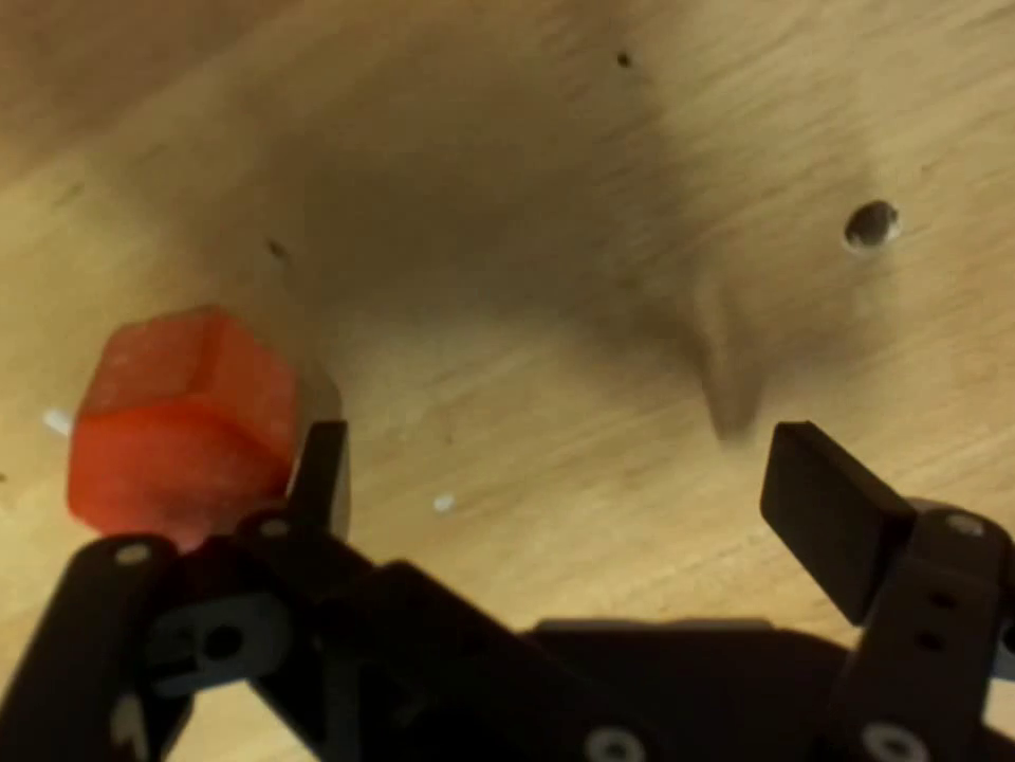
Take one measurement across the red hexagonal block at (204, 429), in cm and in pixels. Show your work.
Real span ≈ 3.6 cm
Opposite edges: (80, 403), (297, 449)
Span in the image = sqrt((297 - 80)^2 + (449 - 403)^2) = 222 px
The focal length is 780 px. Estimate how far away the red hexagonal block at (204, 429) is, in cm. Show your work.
Distance from the camera = focal length * real span / span in the image = 780 * 3.6 / 222 = 12.6 cm
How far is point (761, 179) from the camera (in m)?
0.138
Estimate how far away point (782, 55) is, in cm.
12.6
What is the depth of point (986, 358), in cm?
16.8
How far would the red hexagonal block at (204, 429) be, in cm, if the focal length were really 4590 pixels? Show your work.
Distance from the camera = focal length * real span / span in the image = 4590 * 3.6 / 222 = 74.4 cm
